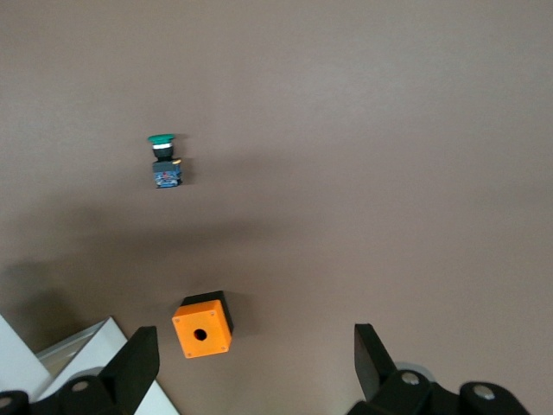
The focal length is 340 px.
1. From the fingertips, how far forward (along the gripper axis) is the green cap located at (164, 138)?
345 millimeters
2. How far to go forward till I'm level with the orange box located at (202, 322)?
346 millimeters
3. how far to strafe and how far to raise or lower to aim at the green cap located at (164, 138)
left by 154 millimeters, then up by 124 millimeters
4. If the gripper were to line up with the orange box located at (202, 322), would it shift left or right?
left
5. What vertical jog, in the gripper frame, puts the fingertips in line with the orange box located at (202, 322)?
down by 159 millimeters
